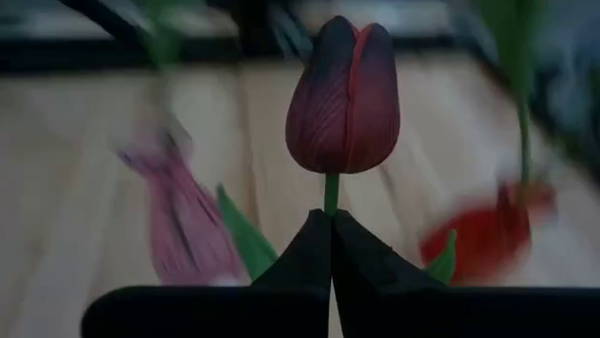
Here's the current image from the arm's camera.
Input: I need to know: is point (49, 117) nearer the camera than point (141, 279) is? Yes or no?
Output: No
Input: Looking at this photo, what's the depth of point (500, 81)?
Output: 46.6 cm
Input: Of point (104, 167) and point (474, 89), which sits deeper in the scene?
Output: Point (474, 89)
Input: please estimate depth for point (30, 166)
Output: 31.3 cm
